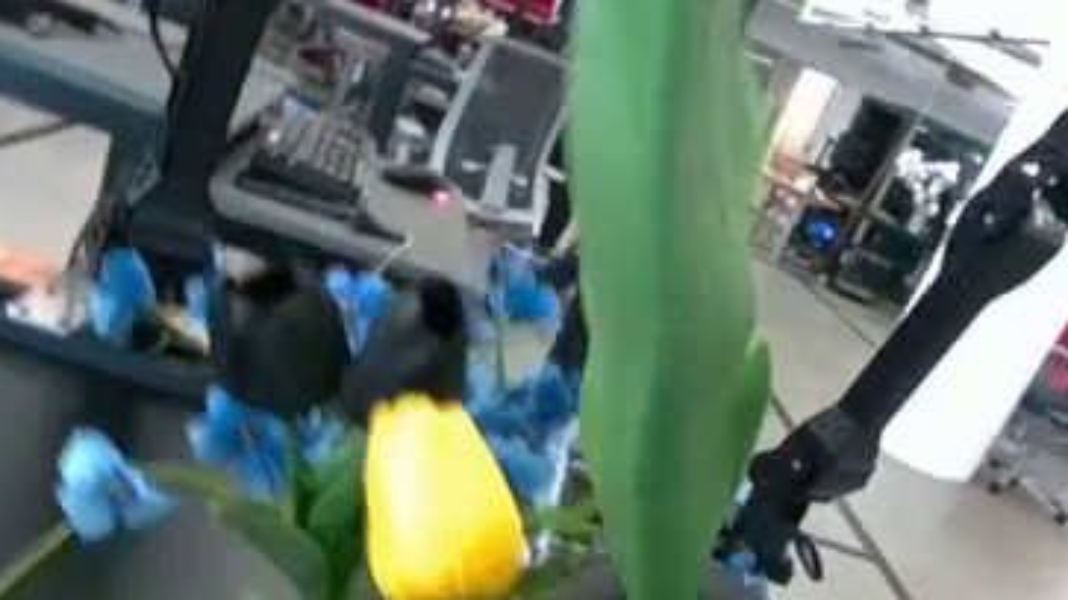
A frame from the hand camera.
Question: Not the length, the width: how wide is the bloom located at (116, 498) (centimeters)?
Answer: 2.9 cm

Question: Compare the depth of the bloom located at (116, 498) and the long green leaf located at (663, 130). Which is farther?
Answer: The bloom

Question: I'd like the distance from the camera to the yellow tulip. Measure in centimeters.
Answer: 19.7 cm

